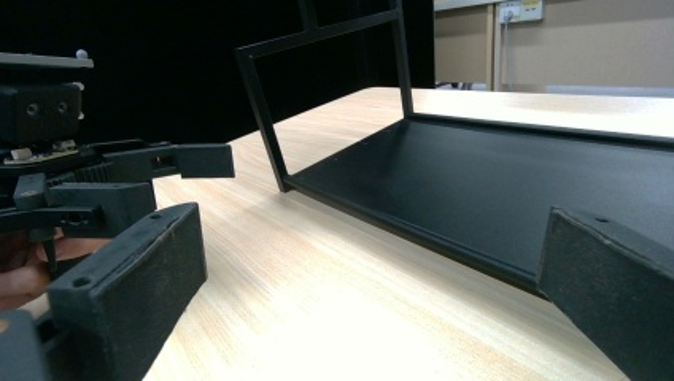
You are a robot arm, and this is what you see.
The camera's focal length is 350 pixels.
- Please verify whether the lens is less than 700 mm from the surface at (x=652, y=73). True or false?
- False
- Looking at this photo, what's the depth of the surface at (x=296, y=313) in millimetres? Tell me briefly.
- Close to 224 mm.
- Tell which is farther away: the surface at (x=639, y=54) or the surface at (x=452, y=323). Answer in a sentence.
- The surface at (x=639, y=54), it's more distant.
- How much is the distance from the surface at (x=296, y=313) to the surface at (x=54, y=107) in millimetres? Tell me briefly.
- ~206 mm
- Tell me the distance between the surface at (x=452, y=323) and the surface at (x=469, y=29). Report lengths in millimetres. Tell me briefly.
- ~1425 mm
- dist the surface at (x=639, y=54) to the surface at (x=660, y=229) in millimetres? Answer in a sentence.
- They're about 1305 mm apart.
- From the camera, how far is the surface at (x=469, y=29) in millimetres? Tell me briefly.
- 1345 mm from the camera.
